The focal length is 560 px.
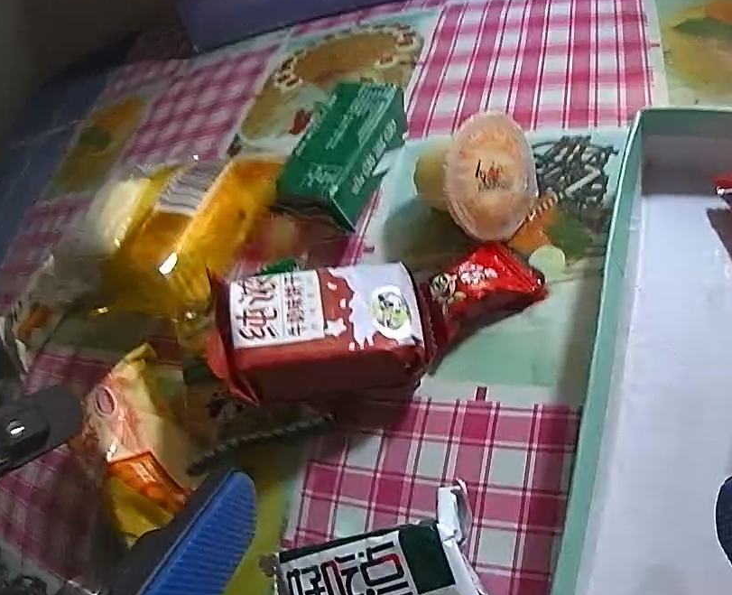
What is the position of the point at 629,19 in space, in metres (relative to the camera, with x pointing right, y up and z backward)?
(0.134, 0.153, -0.247)

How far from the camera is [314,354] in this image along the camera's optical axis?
0.580ft

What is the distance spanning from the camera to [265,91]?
0.347 metres

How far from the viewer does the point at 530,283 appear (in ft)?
0.631

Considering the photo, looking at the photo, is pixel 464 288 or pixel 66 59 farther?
pixel 66 59

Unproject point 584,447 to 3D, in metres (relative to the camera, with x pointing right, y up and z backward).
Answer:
(0.056, -0.040, -0.133)

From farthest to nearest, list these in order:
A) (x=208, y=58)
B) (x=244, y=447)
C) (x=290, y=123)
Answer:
1. (x=208, y=58)
2. (x=290, y=123)
3. (x=244, y=447)

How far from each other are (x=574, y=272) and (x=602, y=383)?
0.202ft

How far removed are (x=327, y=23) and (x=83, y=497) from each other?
34.0 cm

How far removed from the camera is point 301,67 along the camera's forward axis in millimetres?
343

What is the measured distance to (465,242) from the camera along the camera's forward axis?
0.220m

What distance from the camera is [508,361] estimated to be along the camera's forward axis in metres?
0.187

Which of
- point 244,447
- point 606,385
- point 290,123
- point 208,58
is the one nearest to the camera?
point 606,385

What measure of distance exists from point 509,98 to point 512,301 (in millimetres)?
111

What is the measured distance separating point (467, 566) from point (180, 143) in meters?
0.329

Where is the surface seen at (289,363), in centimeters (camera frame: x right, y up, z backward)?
(-2.5, -2.1, -17.6)

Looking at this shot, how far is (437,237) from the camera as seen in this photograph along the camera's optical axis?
22.7 centimetres

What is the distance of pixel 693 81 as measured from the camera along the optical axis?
8.28 inches

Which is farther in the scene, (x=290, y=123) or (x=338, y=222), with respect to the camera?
(x=290, y=123)

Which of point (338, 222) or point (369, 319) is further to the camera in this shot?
point (338, 222)

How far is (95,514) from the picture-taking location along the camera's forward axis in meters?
0.239

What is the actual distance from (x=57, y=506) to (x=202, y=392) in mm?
135

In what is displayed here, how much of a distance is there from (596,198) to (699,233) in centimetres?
4.5
